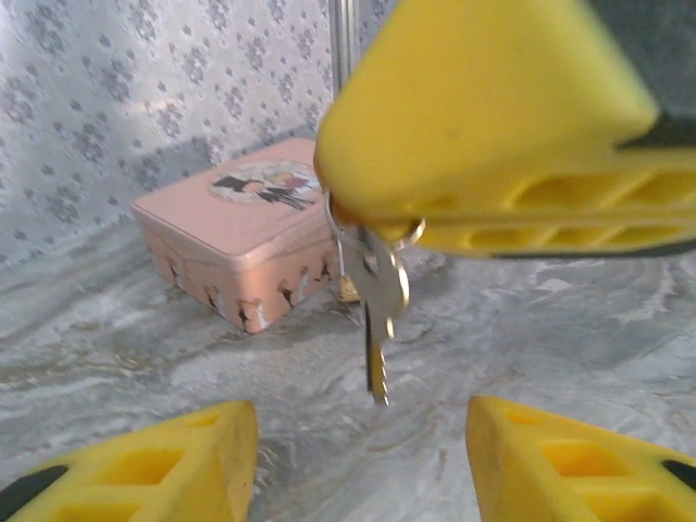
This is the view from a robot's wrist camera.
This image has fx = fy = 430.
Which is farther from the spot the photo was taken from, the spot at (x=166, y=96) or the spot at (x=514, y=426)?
spot at (x=166, y=96)
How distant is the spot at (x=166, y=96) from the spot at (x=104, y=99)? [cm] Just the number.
8.5
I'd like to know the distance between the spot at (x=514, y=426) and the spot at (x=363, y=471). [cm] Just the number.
23.2
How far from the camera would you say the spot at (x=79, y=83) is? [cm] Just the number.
51.7
